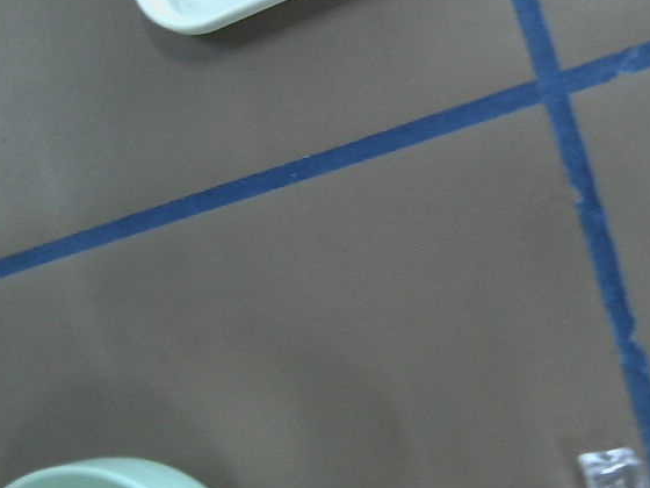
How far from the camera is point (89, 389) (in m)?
0.273

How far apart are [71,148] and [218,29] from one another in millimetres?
98

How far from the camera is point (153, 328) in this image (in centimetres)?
26.4

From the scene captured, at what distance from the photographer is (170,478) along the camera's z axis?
8.51 inches

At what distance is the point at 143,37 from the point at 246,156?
83 millimetres

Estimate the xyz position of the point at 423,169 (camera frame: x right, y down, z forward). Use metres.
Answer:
(0.042, -0.032, 0.227)

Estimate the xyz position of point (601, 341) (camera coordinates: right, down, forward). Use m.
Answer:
(0.108, 0.038, 0.207)

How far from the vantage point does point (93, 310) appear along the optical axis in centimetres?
27.3

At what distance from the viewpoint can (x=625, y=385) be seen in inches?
8.04

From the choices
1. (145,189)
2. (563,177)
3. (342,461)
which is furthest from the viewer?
(145,189)

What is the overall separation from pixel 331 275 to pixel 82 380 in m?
0.140

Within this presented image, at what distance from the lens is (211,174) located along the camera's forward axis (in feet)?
0.839

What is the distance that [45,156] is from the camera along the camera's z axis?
283mm

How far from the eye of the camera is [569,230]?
0.210m

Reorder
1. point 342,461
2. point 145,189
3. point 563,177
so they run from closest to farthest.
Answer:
point 563,177 < point 342,461 < point 145,189

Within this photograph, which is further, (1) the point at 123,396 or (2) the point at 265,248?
(1) the point at 123,396

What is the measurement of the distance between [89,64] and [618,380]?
284 millimetres

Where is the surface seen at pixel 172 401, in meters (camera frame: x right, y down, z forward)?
(-0.073, 0.075, 0.260)

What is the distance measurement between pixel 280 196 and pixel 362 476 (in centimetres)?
12.8

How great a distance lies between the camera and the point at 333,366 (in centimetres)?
23.8

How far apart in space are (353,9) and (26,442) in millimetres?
270

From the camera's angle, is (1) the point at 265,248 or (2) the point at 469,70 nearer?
(2) the point at 469,70
